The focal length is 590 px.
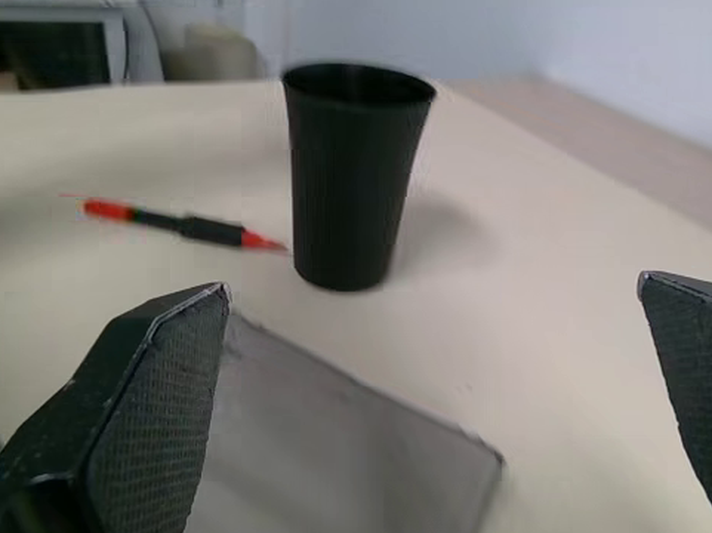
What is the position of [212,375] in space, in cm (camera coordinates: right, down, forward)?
(-2.3, 1.7, 9.4)

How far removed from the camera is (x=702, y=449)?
8.0 cm

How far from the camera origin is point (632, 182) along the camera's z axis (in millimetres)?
531

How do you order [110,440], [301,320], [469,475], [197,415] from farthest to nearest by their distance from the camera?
[301,320] → [469,475] → [197,415] → [110,440]

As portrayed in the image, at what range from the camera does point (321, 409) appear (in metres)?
0.254

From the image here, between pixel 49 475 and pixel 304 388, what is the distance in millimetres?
211

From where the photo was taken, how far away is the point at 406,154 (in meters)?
0.309

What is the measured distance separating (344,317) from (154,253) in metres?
0.125

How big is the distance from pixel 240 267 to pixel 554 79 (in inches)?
24.01

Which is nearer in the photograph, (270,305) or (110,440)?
(110,440)

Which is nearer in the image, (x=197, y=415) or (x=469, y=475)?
(x=197, y=415)

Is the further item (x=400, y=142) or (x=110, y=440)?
(x=400, y=142)

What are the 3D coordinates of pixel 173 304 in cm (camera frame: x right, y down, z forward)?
(-2.5, 0.5, 8.3)

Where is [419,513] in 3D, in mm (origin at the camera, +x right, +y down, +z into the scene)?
(24, 93, 220)

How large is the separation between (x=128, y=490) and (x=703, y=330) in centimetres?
7.7

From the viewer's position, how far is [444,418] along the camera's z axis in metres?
0.261

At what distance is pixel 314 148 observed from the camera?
291mm

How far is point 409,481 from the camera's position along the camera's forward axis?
0.757 ft

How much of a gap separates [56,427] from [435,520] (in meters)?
0.186

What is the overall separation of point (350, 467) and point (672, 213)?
38.2 centimetres

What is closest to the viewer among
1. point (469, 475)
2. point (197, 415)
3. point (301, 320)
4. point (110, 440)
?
point (110, 440)

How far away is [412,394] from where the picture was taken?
27.2 centimetres

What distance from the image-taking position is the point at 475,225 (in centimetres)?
42.1
